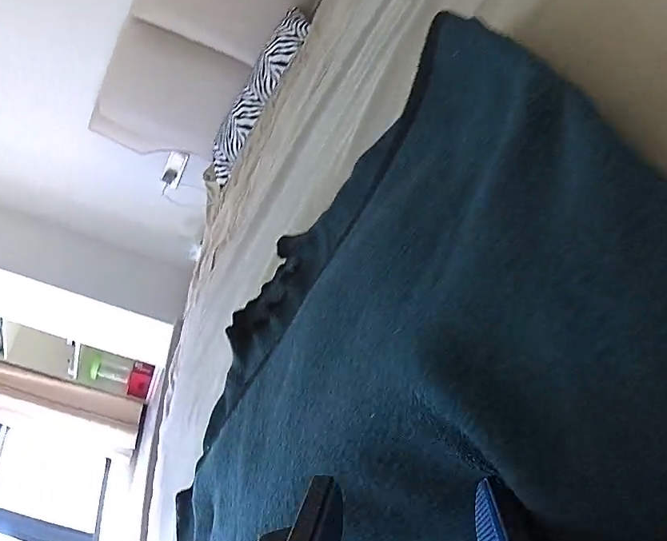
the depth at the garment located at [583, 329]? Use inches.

Approx. 4.0 in.

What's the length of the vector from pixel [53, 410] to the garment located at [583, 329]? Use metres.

Approx. 2.850 m.

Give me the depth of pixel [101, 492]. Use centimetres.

Approx. 241.8 cm.

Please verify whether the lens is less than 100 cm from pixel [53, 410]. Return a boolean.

False

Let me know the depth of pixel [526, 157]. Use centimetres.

Approx. 14.0 cm.

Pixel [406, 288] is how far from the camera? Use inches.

Approx. 7.0 in.

